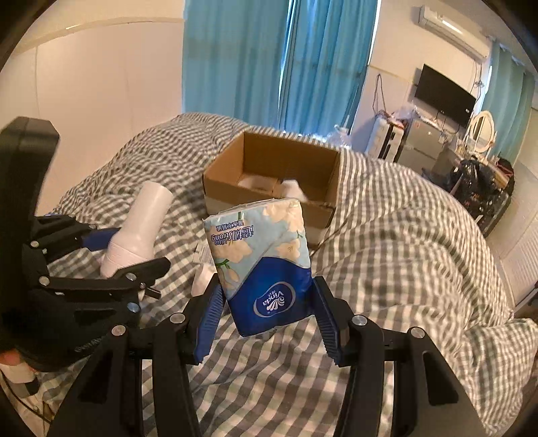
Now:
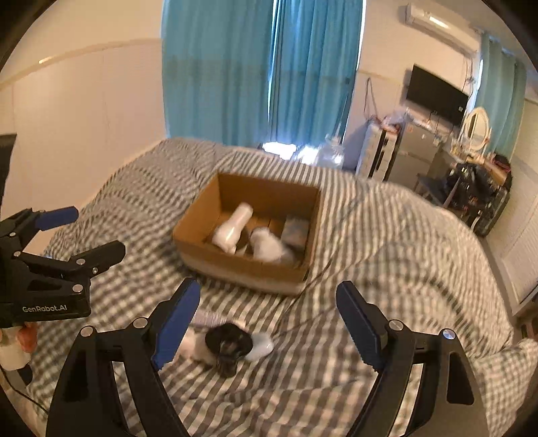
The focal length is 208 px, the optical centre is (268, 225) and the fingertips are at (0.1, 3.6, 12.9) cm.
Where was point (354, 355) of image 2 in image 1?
[381, 289]
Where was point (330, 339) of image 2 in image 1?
[356, 275]
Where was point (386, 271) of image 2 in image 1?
[399, 226]
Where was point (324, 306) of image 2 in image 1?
[344, 254]
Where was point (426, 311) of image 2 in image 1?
[439, 260]
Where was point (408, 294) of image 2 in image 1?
[422, 245]
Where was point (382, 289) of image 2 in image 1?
[398, 238]
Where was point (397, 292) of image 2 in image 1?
[411, 242]
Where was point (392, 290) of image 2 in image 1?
[407, 240]
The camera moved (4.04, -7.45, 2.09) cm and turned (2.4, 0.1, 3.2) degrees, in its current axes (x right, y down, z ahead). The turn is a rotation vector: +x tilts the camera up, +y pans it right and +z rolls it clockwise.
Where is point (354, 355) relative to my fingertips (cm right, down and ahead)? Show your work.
In image 1: (381, 289)
Lens distortion: too large to triangulate
Estimated depth ≈ 19.3 cm
Right of the camera ≈ 10.0 cm
Down from the camera ≈ 15.2 cm
Offset = (right, down, depth) - fingertips = (10.0, 15.2, 19.3) - (0.1, 3.6, 12.9) = (9.9, 11.6, 6.4) cm
Between the fingers? no
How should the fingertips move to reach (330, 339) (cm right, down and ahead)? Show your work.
In image 1: (356, 275)
Lens distortion: too large to triangulate
Estimated depth ≈ 22.7 cm
Right of the camera ≈ 7.8 cm
Down from the camera ≈ 14.3 cm
Offset = (right, down, depth) - fingertips = (7.8, 14.3, 22.7) - (0.1, 3.6, 12.9) = (7.7, 10.7, 9.8) cm
Between the fingers? no
